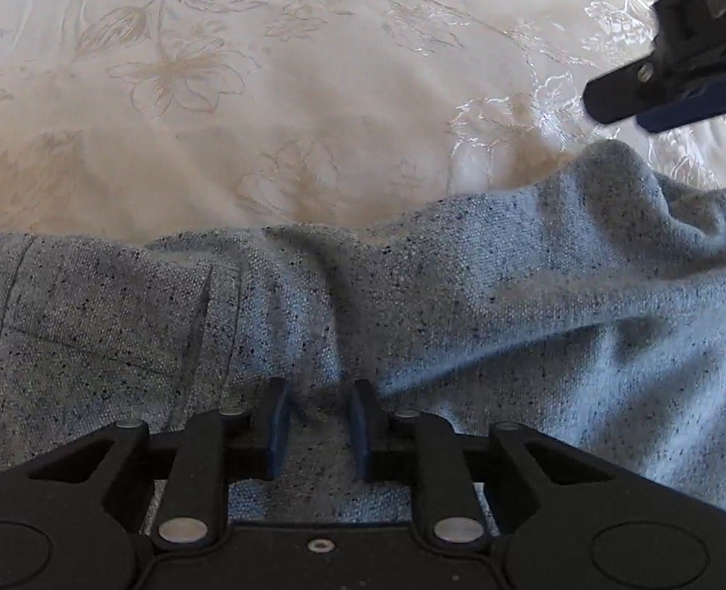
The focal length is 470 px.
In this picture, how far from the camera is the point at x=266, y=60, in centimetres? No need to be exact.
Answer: around 23 centimetres
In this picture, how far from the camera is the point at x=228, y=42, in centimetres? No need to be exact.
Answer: around 23 centimetres
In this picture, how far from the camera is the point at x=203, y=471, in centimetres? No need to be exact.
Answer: around 8 centimetres
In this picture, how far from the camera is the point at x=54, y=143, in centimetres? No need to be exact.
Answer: around 21 centimetres
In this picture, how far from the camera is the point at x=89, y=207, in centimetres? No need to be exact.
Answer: around 20 centimetres
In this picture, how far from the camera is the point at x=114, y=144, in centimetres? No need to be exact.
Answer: around 21 centimetres
